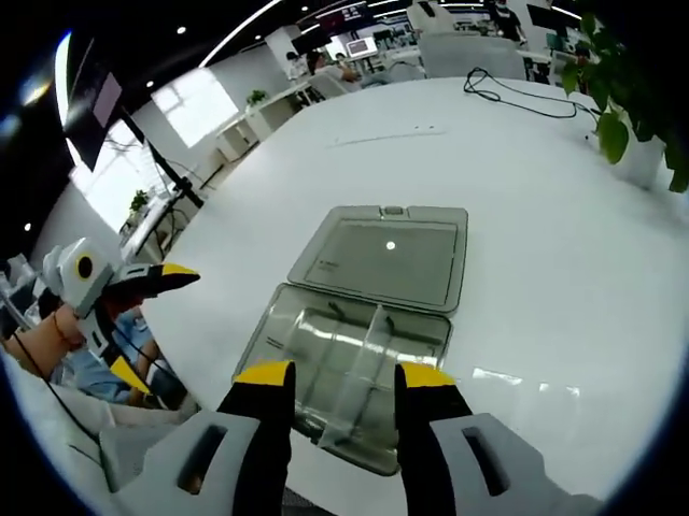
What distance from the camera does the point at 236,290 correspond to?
1.037 feet

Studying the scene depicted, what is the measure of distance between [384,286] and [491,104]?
57.0cm

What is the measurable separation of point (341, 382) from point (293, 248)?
0.646 feet

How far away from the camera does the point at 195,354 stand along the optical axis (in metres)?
0.27

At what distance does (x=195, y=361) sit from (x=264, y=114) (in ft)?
12.96

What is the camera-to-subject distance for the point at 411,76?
1555mm

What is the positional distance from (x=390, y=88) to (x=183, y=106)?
5.18 metres

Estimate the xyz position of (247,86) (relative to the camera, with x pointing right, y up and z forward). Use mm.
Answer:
(-2466, 4442, 4040)

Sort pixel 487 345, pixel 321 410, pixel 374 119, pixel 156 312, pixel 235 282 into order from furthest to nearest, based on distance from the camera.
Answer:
pixel 374 119, pixel 156 312, pixel 235 282, pixel 321 410, pixel 487 345

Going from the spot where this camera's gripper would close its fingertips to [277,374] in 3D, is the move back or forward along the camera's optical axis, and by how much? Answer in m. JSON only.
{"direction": "back", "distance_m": 0.038}

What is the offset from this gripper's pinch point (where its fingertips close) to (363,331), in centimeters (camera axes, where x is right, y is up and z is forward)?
(1.3, -0.2, 8.0)

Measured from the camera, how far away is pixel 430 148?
13.40 inches

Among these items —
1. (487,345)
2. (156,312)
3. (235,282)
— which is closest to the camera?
(487,345)

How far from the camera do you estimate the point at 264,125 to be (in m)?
3.15

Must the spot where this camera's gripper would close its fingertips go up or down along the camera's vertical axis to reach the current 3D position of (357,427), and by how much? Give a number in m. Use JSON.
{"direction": "down", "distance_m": 0.075}

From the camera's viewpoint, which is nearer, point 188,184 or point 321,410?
point 321,410

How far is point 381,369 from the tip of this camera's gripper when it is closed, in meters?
0.07

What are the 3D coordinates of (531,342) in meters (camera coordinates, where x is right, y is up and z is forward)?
(0.155, -0.066, 0.134)

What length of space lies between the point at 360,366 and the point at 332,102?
1077 mm

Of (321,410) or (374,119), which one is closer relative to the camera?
(321,410)

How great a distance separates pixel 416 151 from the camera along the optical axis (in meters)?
0.35

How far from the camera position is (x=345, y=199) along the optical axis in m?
0.34

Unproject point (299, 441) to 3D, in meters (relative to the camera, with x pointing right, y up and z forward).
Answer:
(-0.042, -0.165, 0.159)

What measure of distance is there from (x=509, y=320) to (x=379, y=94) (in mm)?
882

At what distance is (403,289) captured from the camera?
0.19 meters

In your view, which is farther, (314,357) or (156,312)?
(156,312)

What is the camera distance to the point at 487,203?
0.760 feet
